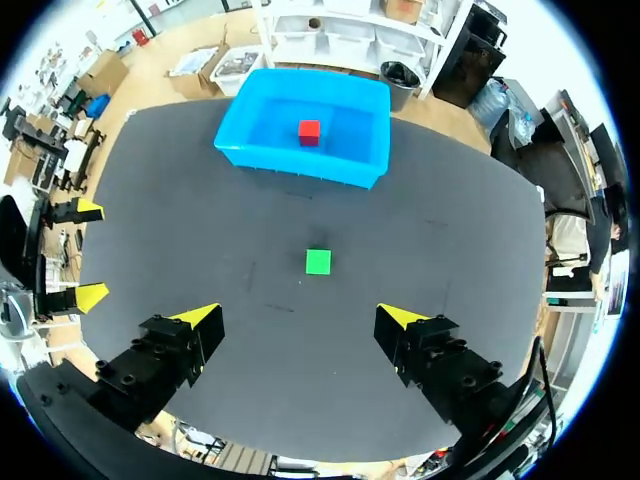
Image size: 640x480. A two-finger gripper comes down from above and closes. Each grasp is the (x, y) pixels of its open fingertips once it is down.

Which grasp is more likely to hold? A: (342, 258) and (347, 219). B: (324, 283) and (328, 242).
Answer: B

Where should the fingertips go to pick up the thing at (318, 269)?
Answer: [[299, 261], [337, 263]]

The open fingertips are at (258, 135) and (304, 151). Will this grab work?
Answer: No

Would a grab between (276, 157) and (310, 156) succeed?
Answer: No

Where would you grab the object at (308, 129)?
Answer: [[293, 137], [326, 137]]

